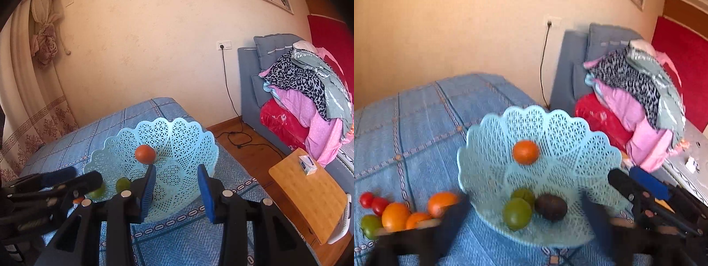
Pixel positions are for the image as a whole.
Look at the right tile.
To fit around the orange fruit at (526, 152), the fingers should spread 3.8 centimeters.
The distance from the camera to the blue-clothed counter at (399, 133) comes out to 26.6 centimeters.
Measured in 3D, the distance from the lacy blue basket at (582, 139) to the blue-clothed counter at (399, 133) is 34.8 centimeters.
